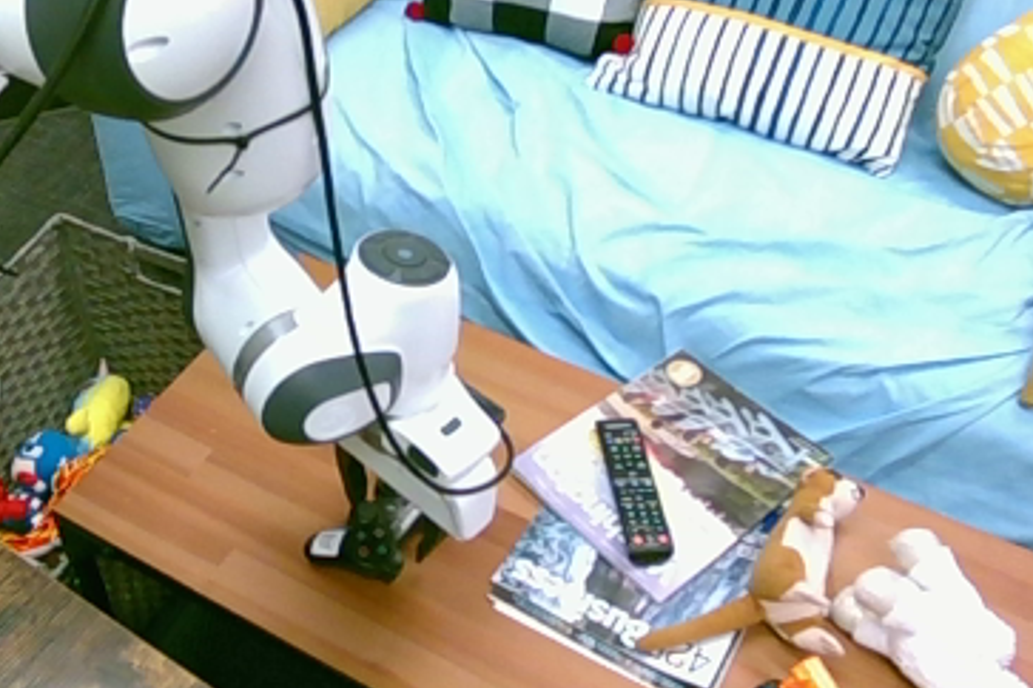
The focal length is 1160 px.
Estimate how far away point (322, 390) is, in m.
0.81
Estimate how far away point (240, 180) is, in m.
0.65
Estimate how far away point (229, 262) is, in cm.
84.8
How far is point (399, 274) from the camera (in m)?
0.83
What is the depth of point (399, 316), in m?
0.83
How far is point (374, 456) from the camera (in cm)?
102.0
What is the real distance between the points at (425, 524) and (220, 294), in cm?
30.2
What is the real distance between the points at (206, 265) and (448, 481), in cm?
26.1
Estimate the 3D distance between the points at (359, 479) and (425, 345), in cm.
25.7
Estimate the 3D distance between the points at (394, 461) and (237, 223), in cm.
37.2
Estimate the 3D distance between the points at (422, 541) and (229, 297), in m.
0.32
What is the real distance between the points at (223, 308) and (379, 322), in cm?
12.1
